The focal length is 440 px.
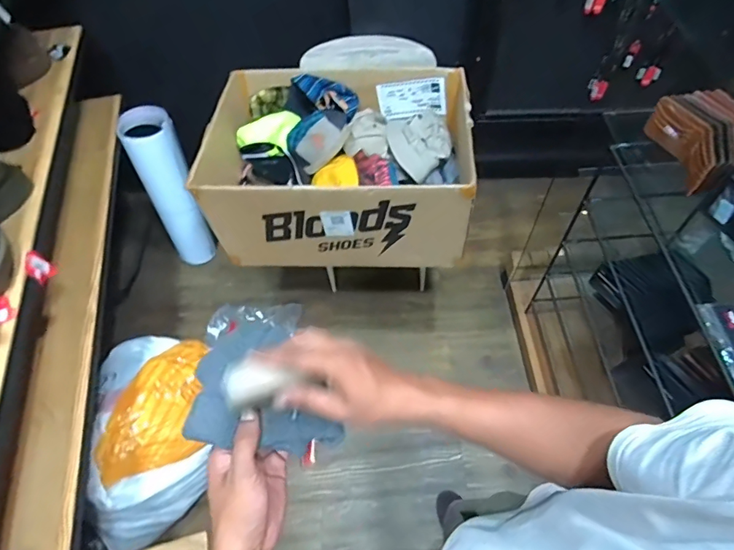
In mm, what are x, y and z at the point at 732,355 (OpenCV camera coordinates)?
(587, 128, 670)

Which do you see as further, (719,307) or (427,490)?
(427,490)

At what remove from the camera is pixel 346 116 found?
1322 millimetres

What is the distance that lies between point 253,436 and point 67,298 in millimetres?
943

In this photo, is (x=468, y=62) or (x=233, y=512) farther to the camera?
(x=468, y=62)

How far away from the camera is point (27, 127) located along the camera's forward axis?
1072mm

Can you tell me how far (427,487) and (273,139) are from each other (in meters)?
1.154

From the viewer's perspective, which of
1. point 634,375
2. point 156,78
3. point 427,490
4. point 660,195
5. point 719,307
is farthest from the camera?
point 156,78

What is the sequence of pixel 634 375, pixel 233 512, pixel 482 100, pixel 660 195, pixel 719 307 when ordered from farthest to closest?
pixel 482 100 > pixel 660 195 > pixel 634 375 > pixel 719 307 > pixel 233 512

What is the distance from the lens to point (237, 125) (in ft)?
4.310

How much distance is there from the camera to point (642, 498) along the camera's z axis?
0.986 feet

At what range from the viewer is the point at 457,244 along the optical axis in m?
1.173

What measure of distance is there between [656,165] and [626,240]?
0.371 meters

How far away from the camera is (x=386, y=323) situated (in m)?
1.799

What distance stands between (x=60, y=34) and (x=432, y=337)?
1.471 m

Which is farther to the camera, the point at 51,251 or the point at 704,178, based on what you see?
the point at 51,251

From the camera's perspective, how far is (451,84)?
1307 millimetres

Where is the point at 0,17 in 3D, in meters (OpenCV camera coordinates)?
(-0.754, -0.535, 0.975)

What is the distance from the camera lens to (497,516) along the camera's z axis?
0.571 m

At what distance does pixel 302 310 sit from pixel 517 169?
117.2cm

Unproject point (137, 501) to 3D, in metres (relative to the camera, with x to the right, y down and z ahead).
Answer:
(-0.579, 0.575, 1.171)

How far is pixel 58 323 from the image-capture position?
110.7cm

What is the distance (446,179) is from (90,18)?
1201mm
